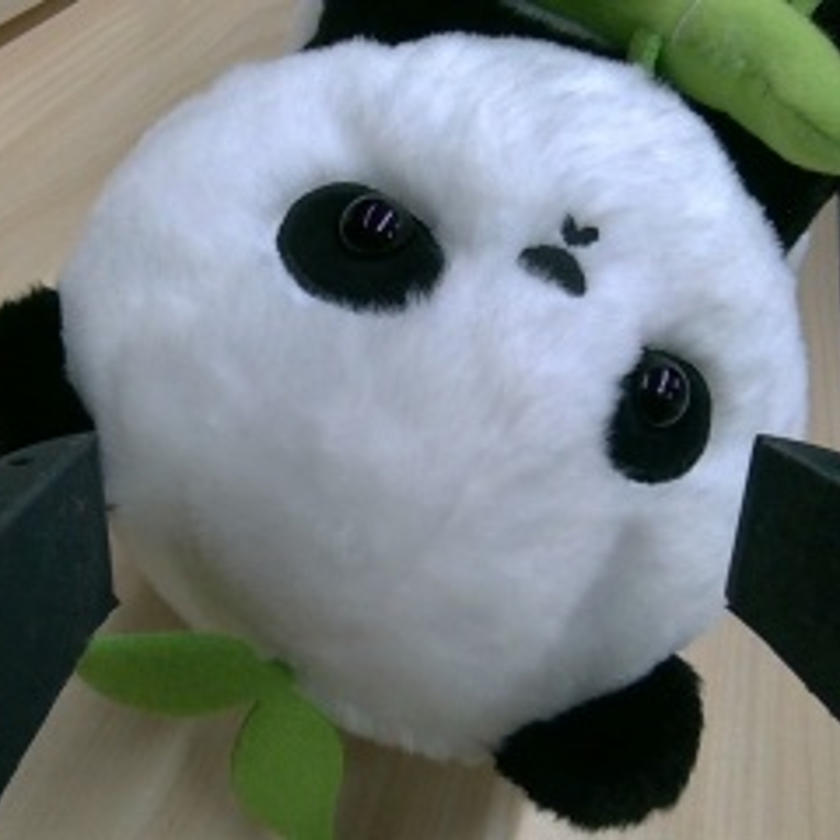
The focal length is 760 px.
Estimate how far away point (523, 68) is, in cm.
10.9
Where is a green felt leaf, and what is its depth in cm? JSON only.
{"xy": [166, 673], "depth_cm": 11.5}
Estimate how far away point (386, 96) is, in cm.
10.7
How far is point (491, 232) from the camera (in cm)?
10.3
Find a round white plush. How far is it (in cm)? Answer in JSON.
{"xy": [383, 516], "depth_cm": 10.1}
